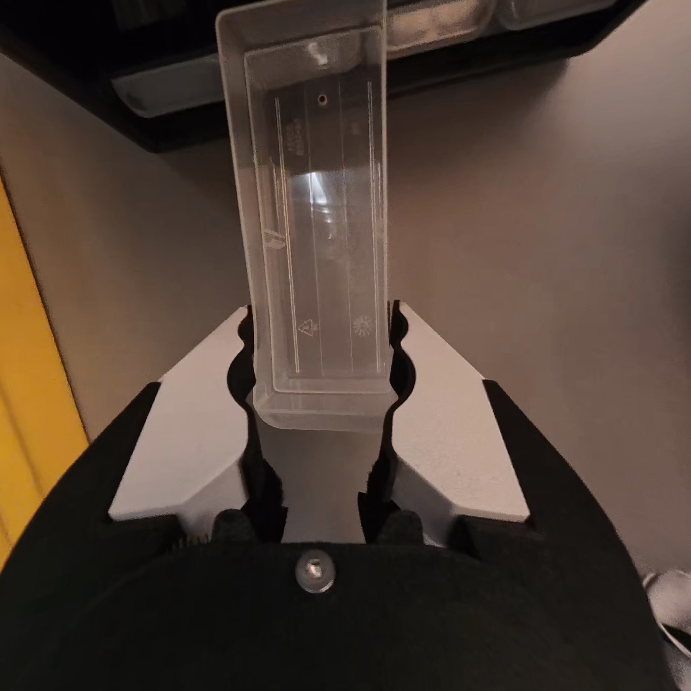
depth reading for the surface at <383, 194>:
13.9 centimetres
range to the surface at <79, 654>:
4.2 centimetres
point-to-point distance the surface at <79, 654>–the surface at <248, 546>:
2.3 centimetres
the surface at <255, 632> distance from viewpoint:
4.5 centimetres
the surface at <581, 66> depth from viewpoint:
20.2 centimetres
